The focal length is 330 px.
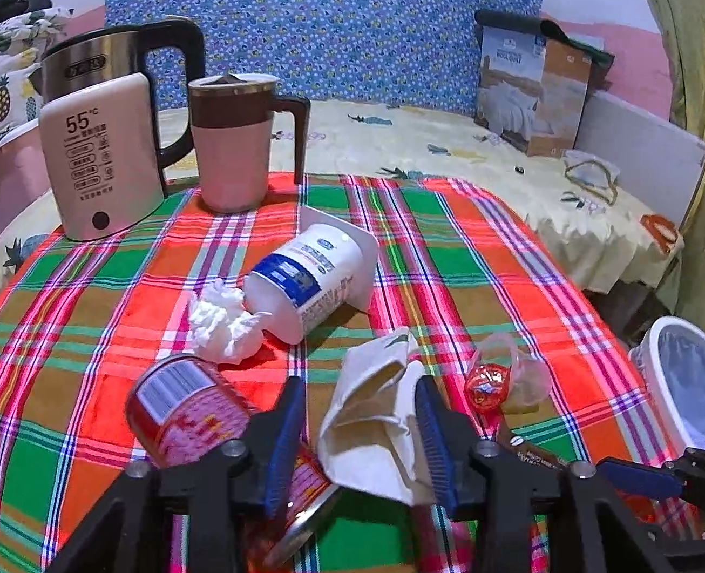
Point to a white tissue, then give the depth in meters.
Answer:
[221,319], 0.163 meters

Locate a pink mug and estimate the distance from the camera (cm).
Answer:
(237, 143), 27.8 cm

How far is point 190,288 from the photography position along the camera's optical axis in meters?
0.227

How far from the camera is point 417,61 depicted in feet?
3.867

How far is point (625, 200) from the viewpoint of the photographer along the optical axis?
82.3 cm

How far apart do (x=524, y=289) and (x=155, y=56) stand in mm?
1488

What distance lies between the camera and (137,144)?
268 millimetres

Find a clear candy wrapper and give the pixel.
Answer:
[504,381]

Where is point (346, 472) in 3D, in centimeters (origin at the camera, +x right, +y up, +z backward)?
(-0.2, -6.1, -9.8)

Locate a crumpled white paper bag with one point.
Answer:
[374, 430]

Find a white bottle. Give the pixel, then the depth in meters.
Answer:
(310, 273), 0.176 meters

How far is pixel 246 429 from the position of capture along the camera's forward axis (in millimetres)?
83

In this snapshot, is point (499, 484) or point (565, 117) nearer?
point (499, 484)

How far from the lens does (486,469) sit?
0.219 ft

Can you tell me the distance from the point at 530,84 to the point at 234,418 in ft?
4.454

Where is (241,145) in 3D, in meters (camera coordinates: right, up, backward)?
(-0.104, 0.133, -0.282)

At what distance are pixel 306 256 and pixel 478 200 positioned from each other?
0.991 ft

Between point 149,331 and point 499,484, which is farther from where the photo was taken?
point 149,331

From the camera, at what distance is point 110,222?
0.905 feet

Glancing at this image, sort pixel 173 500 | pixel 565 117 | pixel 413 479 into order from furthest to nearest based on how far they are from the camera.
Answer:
pixel 565 117, pixel 413 479, pixel 173 500

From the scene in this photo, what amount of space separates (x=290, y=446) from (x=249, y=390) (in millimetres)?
92

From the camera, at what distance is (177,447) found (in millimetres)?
95

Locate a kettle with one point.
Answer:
(99, 143)
